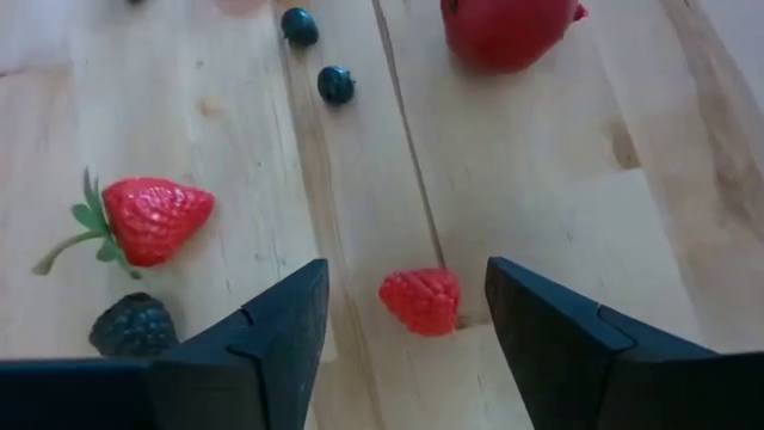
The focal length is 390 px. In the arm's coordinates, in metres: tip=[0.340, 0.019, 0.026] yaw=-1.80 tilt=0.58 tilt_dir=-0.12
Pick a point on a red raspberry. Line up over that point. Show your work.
Red raspberry: at (420, 298)
Spot straight below the gripper: (415, 284)
Gap right in the image ≈ 0.002 m
Gap up in the image ≈ -0.005 m
Image right, in the arm's axes = (cos(yaw), sin(yaw)) = (cos(-1.80), sin(-1.80)) = (-0.227, -0.974)
Image up, in the arm's axes = (-sin(yaw), cos(yaw)) = (0.974, -0.227)
Move = gap right * image right + gap up * image up = 0.002 * (-0.227, -0.974) + (-0.005) * (0.974, -0.227) = (-0.005, -0.001) m
Goal = tip + move = (0.340, 0.019) + (-0.005, -0.001) = (0.335, 0.018) m
Length of the move = sqrt((-0.005)^2 + (-0.001)^2) = 0.005 m
Lined up before moving (within 0.02 m)? 0.005 < 0.02, so yes
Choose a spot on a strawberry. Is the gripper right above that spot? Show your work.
Strawberry: at (151, 220)
Spot straight below the gripper: (415, 284)
Gap right in the image ≈ -0.086 m
Gap up in the image ≈ 0.020 m
Image right, in the arm's axes = (cos(yaw), sin(yaw)) = (cos(-1.80), sin(-1.80)) = (-0.227, -0.974)
Image up, in the arm's axes = (-sin(yaw), cos(yaw)) = (0.974, -0.227)
Move = gap right * image right + gap up * image up = -0.086 * (-0.227, -0.974) + 0.020 * (0.974, -0.227) = (0.039, 0.079) m
Goal = tip + move = (0.340, 0.019) + (0.039, 0.079) = (0.379, 0.098) m
Length of the move = sqrt(0.039^2 + 0.079^2) = 0.088 m
Lined up (within 0.02 m)? 0.088 >= 0.02, so no
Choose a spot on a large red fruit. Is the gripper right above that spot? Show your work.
Large red fruit: at (507, 28)
Spot straight below the gripper: (415, 284)
Gap right in the image ≈ 0.032 m
Gap up in the image ≈ 0.086 m
Image right, in the arm's axes = (cos(yaw), sin(yaw)) = (cos(-1.80), sin(-1.80)) = (-0.227, -0.974)
Image up, in the arm's axes = (-sin(yaw), cos(yaw)) = (0.974, -0.227)
Move = gap right * image right + gap up * image up = 0.032 * (-0.227, -0.974) + 0.086 * (0.974, -0.227) = (0.076, -0.051) m
Goal = tip + move = (0.340, 0.019) + (0.076, -0.051) = (0.416, -0.032) m
Length of the move = sqrt(0.076^2 + (-0.051)^2) = 0.092 m
Lined up (within 0.02 m)? 0.092 >= 0.02, so no
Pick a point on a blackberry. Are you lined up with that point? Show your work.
Blackberry: at (135, 327)
Spot straight below the gripper: (415, 284)
Gap right in the image ≈ -0.094 m
Gap up in the image ≈ -0.015 m
Image right, in the arm's axes = (cos(yaw), sin(yaw)) = (cos(-1.80), sin(-1.80)) = (-0.227, -0.974)
Image up, in the arm's axes = (-sin(yaw), cos(yaw)) = (0.974, -0.227)
Move = gap right * image right + gap up * image up = -0.094 * (-0.227, -0.974) + (-0.015) * (0.974, -0.227) = (0.007, 0.095) m
Goal = tip + move = (0.340, 0.019) + (0.007, 0.095) = (0.347, 0.114) m
Length of the move = sqrt(0.007^2 + 0.095^2) = 0.095 m
Lined up (within 0.02 m)? 0.095 >= 0.02, so no
